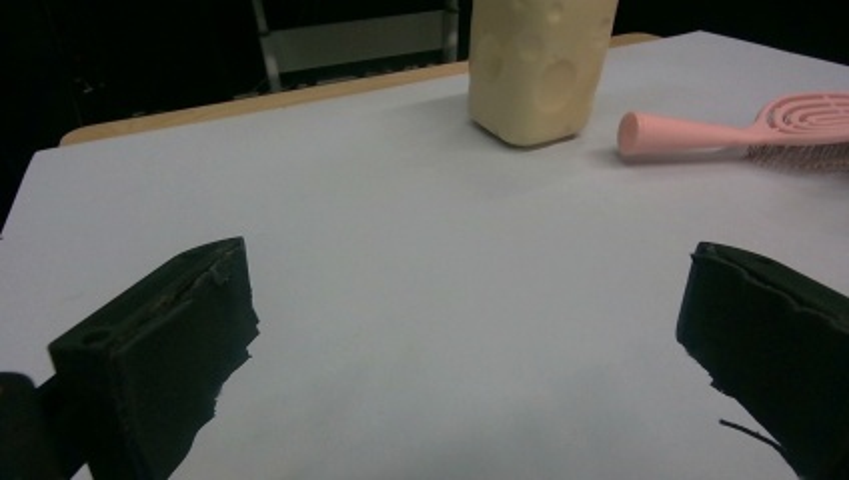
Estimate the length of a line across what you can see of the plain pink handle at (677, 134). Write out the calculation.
Physical span ≈ 9.4 cm
Endpoints: (619, 134), (751, 134)
Span in the image = 751 - 619 = 132 px
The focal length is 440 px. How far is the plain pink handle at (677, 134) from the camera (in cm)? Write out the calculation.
Distance = focal length * physical span / span in the image = 440 * 9.4 / 132 = 31.3 cm
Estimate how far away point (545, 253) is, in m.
0.247
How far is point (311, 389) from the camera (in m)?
0.181
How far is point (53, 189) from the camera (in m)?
0.306
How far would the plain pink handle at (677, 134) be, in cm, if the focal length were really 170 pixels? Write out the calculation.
Distance = focal length * physical span / span in the image = 170 * 9.4 / 132 = 12.1 cm
